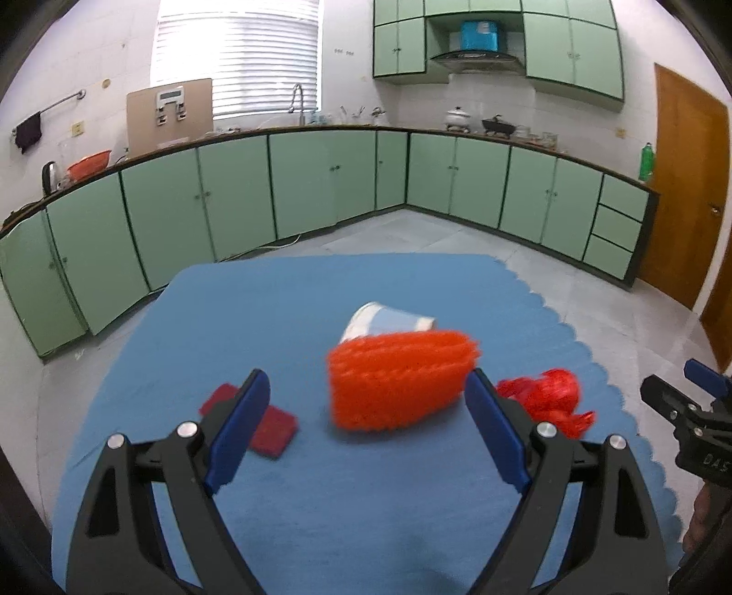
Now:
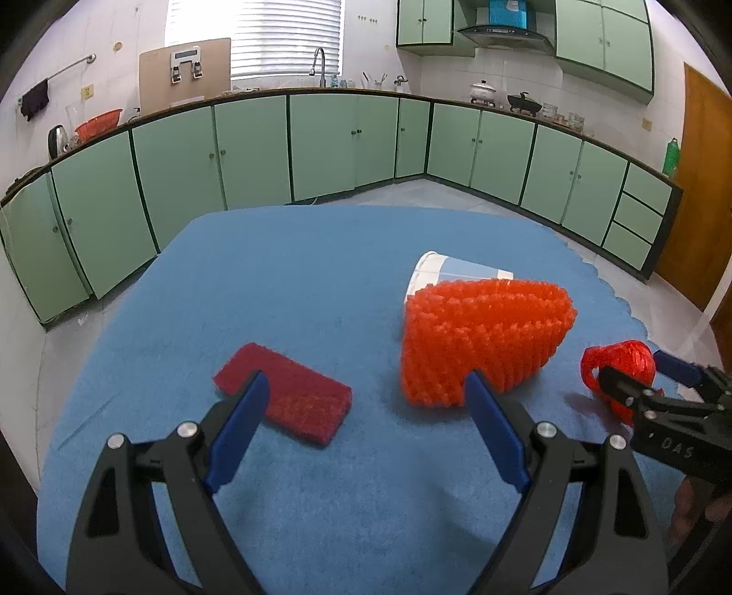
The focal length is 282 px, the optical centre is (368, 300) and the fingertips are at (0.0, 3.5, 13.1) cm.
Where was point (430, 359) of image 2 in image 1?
[344, 396]
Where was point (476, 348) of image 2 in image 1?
[380, 389]
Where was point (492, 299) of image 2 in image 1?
[391, 349]
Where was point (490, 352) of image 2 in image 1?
[389, 391]
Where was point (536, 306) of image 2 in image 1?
[430, 353]
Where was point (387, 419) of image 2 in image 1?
[325, 440]
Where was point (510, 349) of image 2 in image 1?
[409, 390]
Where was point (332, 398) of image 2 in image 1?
[282, 424]
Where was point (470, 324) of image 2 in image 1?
[370, 371]
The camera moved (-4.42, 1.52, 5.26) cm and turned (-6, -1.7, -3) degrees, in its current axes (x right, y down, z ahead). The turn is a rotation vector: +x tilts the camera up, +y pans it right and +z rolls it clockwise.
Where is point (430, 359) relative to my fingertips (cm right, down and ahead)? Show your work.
In image 1: (344, 396)
Lens distortion: small
Without the rotation = (344, 396) rotated by (6, 1.7, 3) degrees = (349, 363)
Parallax in x = 349 - 430 = -81 px
Pixels from centre = 349 - 368 = -19 px
Depth = (focal length * move right - pixels from centre * move ahead) / parallax = (282 * (-4.42) - (-19) * 5.26) / (-81) = (-1246.44 - (-99.94)) / (-81) = -1146.5 / (-81) = 14.2 cm
Right of the camera ≈ 3.2 cm
Down from the camera ≈ 3.1 cm
Offset = (right, down, depth) - fingertips = (3.2, 3.1, 14.2) - (0.0, 3.5, 13.1) = (3.2, -0.4, 1.1) cm
Between the fingers? maybe
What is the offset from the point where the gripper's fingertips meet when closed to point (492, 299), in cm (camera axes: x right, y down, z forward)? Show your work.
In image 1: (391, 349)
Lens distortion: too large to triangulate
Depth by eye ≈ 13.5 cm
Right of the camera ≈ 6.4 cm
Down from the camera ≈ -0.1 cm
Offset = (right, down, depth) - fingertips = (6.4, -0.1, 13.5) - (0.0, 3.5, 13.1) = (6.4, -3.6, 0.4) cm
Between the fingers? no
